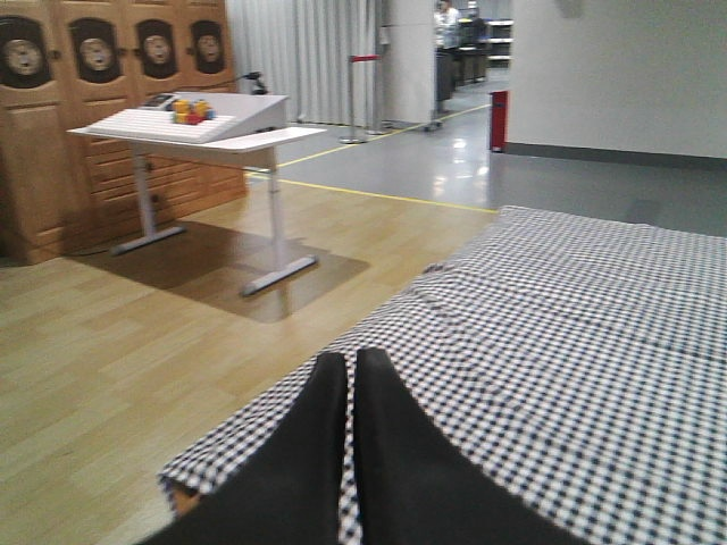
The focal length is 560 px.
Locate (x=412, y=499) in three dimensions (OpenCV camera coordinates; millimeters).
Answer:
(7, 29, 67)

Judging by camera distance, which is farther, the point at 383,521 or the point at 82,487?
the point at 82,487

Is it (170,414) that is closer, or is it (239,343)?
(170,414)

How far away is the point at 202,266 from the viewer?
111.09 inches

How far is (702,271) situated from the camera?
1348 mm

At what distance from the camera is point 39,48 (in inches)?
106.83

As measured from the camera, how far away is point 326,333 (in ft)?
6.98

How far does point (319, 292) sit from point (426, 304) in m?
1.29

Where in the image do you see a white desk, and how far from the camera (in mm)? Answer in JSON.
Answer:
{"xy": [203, 123], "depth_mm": 2442}

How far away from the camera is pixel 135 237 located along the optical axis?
10.755ft

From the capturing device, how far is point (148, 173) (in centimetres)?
336.8

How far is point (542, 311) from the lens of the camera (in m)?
1.17

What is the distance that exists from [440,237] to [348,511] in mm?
2462

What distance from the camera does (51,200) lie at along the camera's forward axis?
2.92 meters

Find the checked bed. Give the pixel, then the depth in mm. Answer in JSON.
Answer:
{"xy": [568, 318], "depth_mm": 1142}

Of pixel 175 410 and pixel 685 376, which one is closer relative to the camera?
pixel 685 376

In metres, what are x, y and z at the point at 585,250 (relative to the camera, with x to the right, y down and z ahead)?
(0.622, -0.001, 1.506)

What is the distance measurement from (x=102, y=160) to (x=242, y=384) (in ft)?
6.15

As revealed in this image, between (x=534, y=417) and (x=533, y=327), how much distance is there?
0.933 feet
